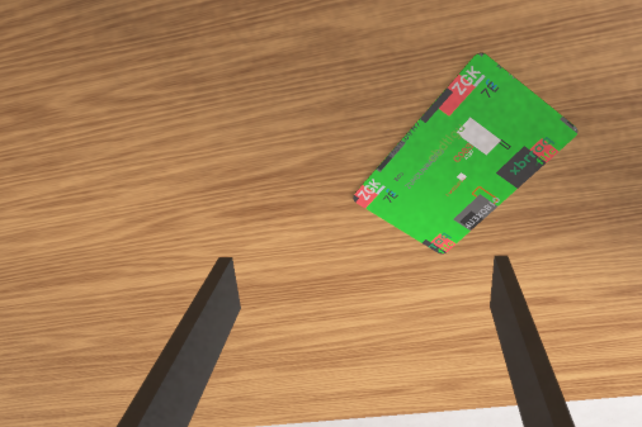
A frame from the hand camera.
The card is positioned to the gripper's right.
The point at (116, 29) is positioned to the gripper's left.
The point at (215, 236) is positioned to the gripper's left.
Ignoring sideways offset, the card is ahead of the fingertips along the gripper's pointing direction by 7.6 centimetres.
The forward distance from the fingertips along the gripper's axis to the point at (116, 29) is 7.5 centimetres.
